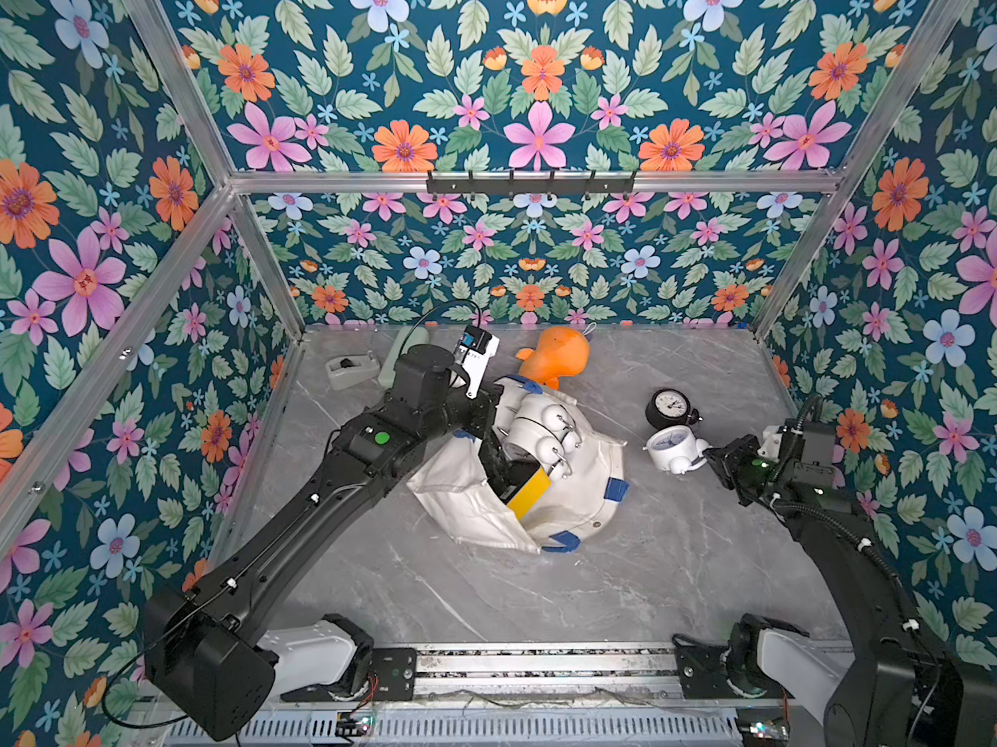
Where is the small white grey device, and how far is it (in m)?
(340, 374), 1.092 m
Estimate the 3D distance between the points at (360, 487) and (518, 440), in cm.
44.6
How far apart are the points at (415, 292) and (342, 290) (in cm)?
17.7
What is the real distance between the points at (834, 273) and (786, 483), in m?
0.592
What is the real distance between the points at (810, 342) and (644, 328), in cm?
36.6
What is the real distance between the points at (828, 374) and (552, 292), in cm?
62.5
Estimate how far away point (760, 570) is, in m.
0.860
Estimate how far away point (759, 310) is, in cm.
123.2
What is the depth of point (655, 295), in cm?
119.8
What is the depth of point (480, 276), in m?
1.158
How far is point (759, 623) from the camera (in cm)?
65.9
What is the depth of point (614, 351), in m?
1.198
